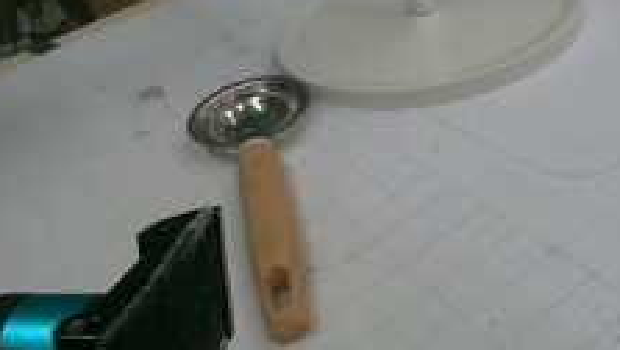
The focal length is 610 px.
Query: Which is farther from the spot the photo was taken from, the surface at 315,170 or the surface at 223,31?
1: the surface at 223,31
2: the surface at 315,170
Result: 1
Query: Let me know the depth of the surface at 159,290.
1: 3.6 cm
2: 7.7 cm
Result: 2
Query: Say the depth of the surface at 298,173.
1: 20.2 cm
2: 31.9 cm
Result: 2
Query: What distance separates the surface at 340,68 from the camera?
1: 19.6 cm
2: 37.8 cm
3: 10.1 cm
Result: 2
